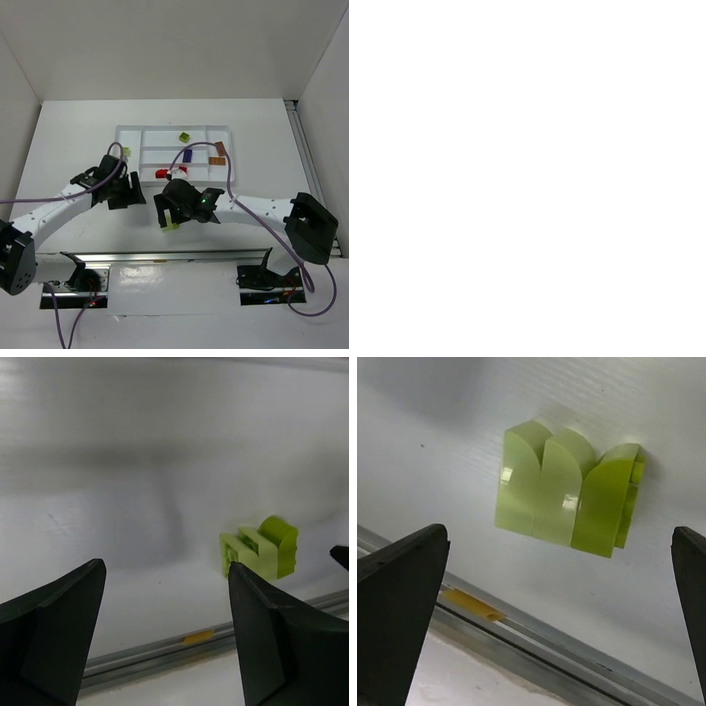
If you want to line up with the small yellow tag at (470,604), is it a left or a right move? Tell me briefly.
Answer:
Looks like left.
how far do the fingers have to go forward to get to the small yellow tag at (470,604)
(Unit: millimetres) Answer in a sentence.
Answer:
That'd be 21 millimeters.
